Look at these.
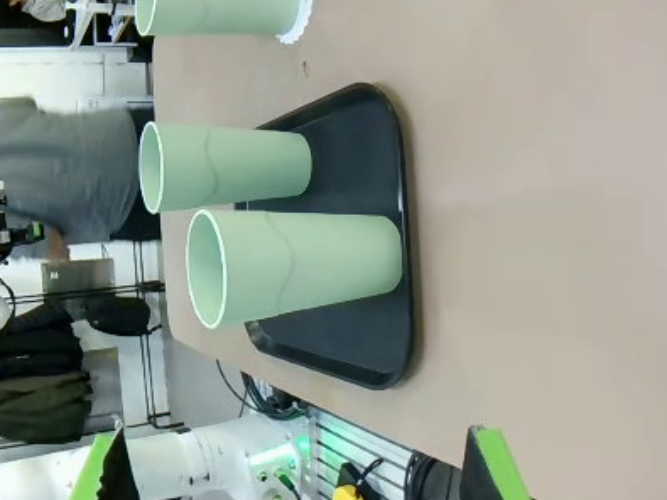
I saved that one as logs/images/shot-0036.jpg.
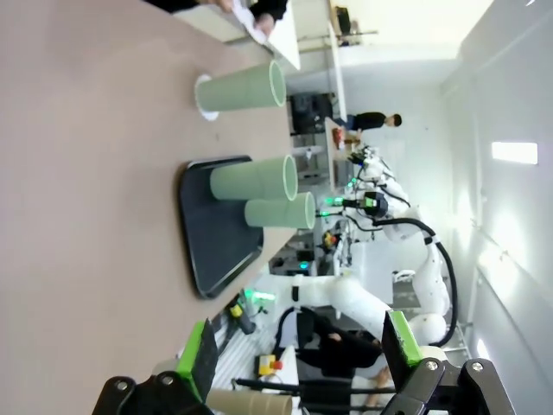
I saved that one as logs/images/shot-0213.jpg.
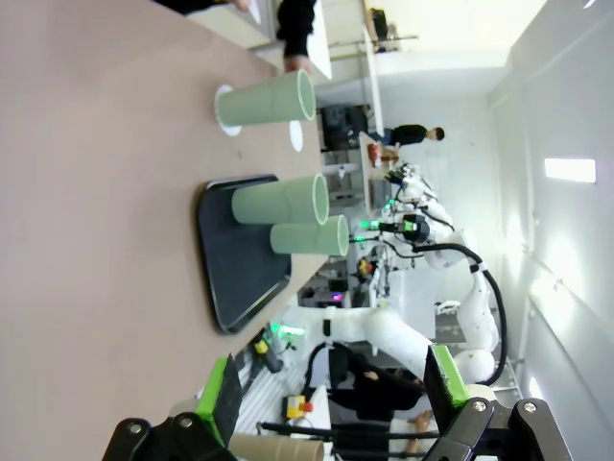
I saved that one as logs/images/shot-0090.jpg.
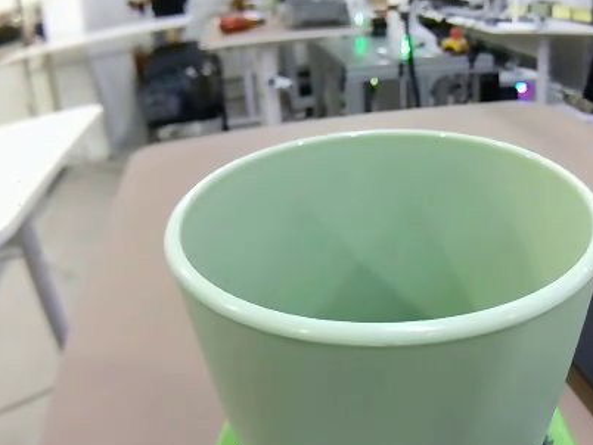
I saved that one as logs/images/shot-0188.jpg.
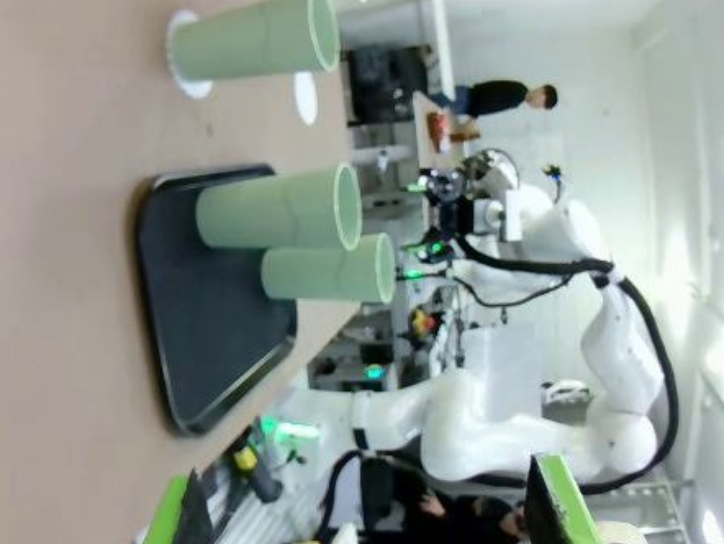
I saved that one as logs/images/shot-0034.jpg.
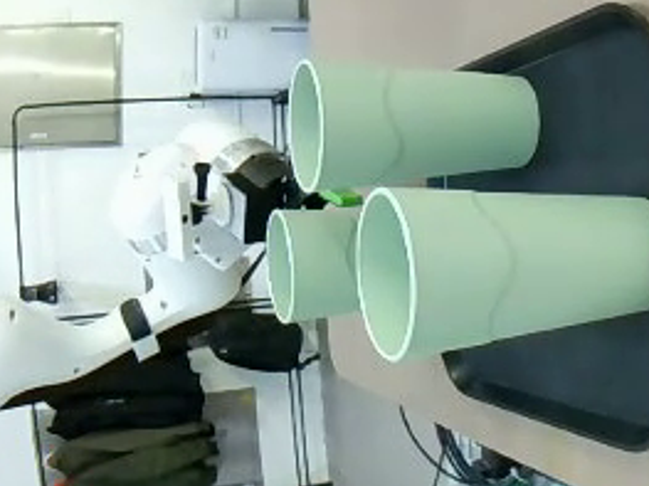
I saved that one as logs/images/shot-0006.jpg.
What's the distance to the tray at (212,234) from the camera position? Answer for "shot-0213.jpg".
Approx. 62.0 cm.
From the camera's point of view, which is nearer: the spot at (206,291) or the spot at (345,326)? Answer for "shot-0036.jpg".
The spot at (206,291).
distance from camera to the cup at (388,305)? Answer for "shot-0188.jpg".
Approx. 13.1 cm.
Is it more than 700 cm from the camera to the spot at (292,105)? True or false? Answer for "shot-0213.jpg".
False.
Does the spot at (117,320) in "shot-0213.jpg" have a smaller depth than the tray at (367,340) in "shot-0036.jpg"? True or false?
True.
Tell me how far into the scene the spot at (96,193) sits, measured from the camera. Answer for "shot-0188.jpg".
Approx. 292.6 cm.
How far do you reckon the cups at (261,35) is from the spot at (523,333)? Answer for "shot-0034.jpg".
Approx. 235.6 cm.
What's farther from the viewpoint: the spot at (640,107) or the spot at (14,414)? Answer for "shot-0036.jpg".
The spot at (14,414).
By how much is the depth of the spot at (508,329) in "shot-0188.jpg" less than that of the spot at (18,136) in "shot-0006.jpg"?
398.1 cm.
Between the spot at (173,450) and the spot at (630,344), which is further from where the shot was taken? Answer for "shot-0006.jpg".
The spot at (173,450).
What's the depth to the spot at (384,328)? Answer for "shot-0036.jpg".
Approx. 52.1 cm.
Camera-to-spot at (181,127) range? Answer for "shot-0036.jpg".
Approx. 54.5 cm.
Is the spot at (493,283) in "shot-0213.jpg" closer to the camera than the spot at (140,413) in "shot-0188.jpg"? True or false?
False.
